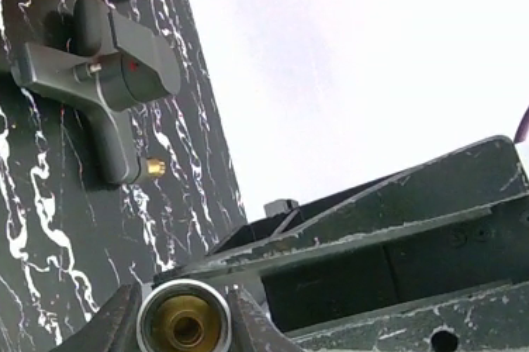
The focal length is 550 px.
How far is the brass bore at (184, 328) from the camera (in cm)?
12.8
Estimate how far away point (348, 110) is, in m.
0.778
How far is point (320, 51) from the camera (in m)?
0.771
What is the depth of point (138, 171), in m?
0.522
